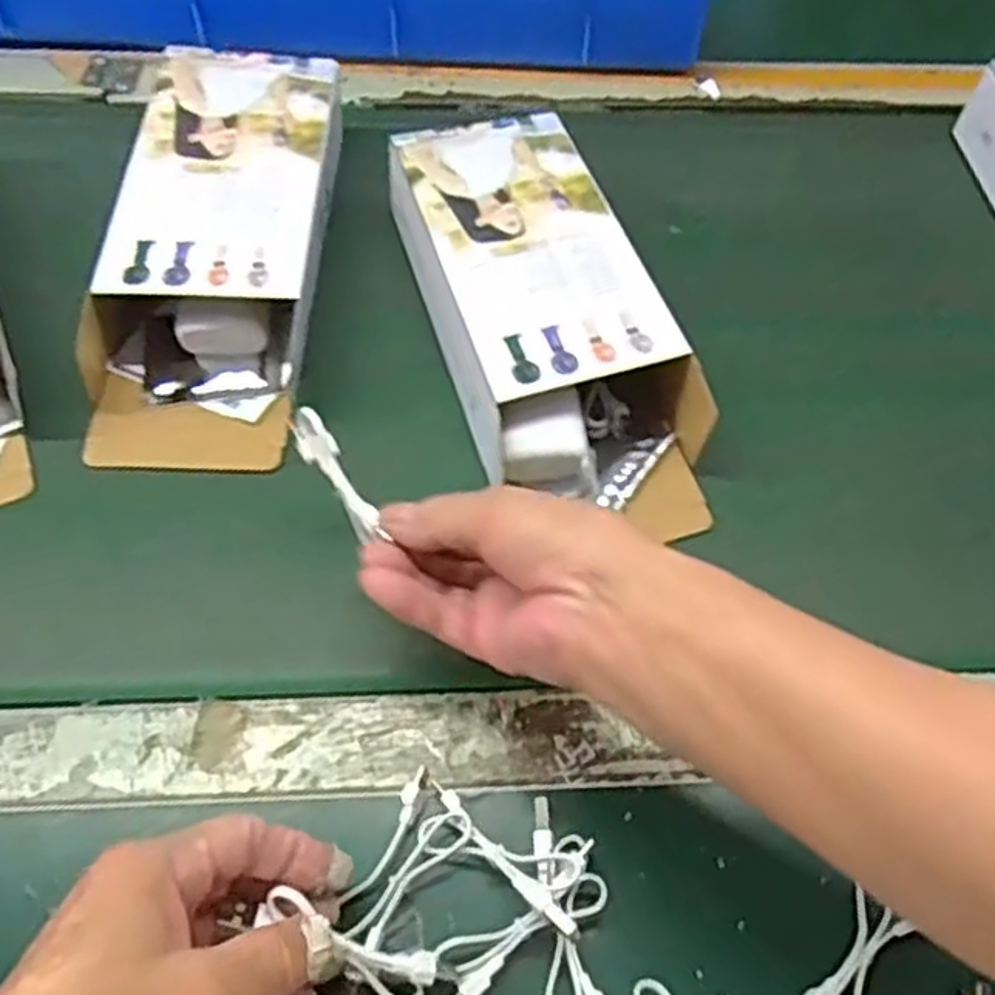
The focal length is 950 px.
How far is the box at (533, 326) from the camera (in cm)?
49.2
